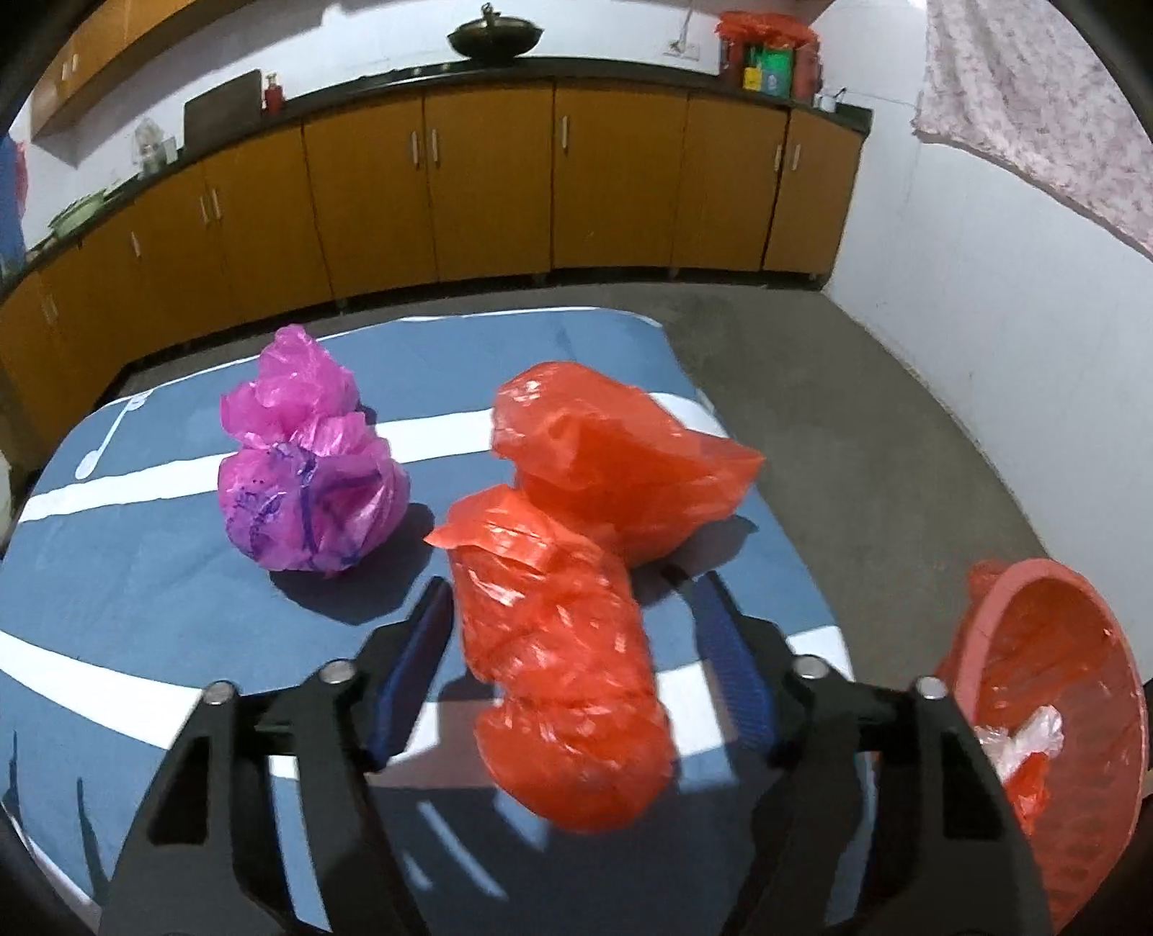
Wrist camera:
**depth of the red bag seen at <606, 463>
I need it in inches. Round it. Format: JSON**
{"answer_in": 4}

**Does the red bag seen at <606, 463> fit in 3.6 inches of space side to side? Format: JSON**
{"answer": true}

**the depth at the purple bag seen at <314, 492>? I need it in inches. Round it. Format: JSON**
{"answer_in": 4}

